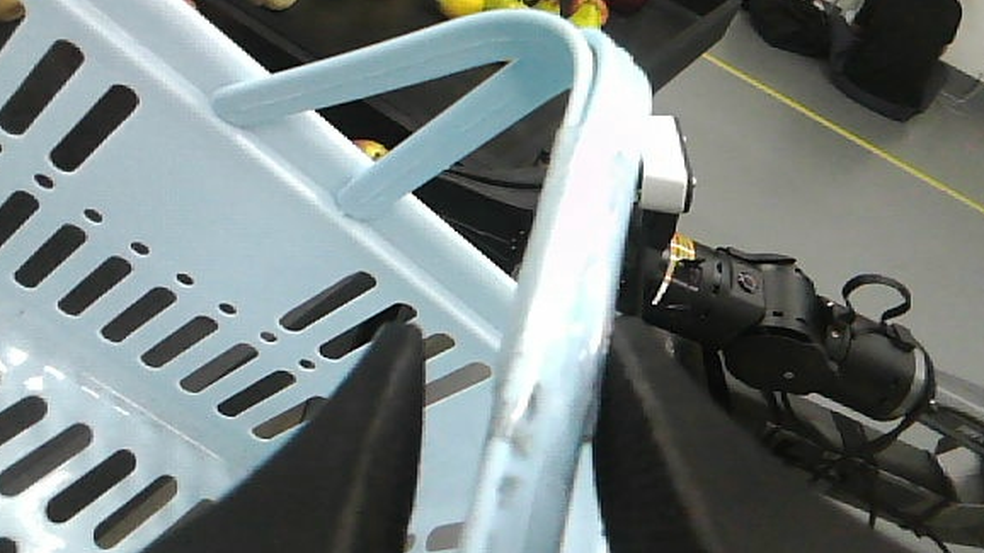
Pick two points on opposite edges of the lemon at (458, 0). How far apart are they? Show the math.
Real span ≈ 7.7 cm
Edges: (436, 0), (482, 0)
Span in the image = 482 − 436 = 46 px
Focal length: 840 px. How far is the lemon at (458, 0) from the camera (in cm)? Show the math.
Distance from the camera = focal length × real span ÷ span in the image = 840 × 7.7 ÷ 46 = 140.6 cm
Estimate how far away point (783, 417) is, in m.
0.52
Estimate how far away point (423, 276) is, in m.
0.25
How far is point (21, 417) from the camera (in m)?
0.28
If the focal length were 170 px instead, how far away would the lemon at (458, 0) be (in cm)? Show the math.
Distance from the camera = focal length × real span ÷ span in the image = 170 × 7.7 ÷ 46 = 28.5 cm
